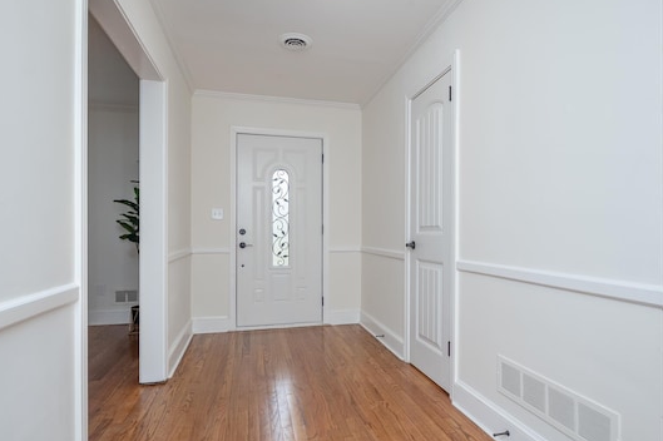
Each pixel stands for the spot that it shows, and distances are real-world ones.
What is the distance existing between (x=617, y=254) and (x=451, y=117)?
1.34 meters

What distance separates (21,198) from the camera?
1065 millimetres

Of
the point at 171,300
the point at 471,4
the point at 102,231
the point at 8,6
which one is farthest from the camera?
the point at 102,231

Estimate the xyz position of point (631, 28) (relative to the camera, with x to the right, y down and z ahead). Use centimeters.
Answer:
(100, -64, 121)

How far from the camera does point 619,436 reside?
1215mm

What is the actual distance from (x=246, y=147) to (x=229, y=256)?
3.79 feet

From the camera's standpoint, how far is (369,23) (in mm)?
2538

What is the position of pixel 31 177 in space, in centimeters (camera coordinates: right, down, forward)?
(-87, -12, 111)

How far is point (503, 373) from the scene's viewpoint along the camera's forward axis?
179 cm

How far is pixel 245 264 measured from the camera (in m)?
3.90

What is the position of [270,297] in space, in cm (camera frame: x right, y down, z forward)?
(-65, 83, 394)

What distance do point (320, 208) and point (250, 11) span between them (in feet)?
6.90

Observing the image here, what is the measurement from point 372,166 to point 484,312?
220cm

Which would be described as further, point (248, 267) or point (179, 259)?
point (248, 267)

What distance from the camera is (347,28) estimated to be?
2.61 metres

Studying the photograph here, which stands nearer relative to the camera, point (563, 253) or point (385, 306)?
point (563, 253)

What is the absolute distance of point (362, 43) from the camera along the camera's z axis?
281cm

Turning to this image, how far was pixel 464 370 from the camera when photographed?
6.96 feet

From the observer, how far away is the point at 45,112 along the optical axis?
1178mm

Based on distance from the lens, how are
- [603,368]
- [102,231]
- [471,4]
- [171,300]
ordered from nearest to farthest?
[603,368]
[471,4]
[171,300]
[102,231]

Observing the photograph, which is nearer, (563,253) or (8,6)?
(8,6)

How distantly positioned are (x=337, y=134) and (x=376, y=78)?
0.88m

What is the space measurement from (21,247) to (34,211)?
0.12m
